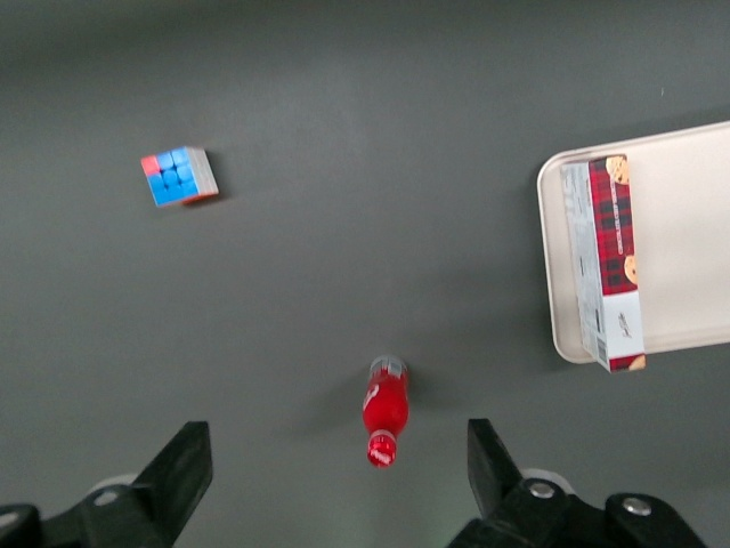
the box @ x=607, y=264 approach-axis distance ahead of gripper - 0.312 meters
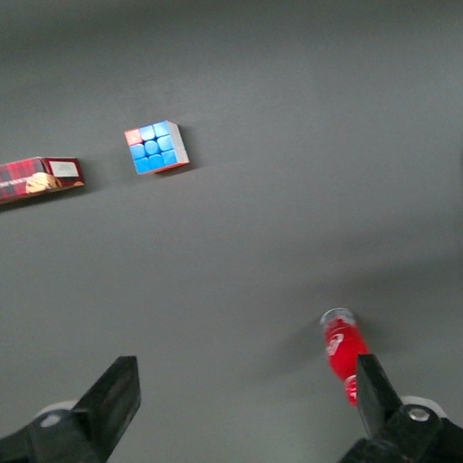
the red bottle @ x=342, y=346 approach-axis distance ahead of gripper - 0.285 meters
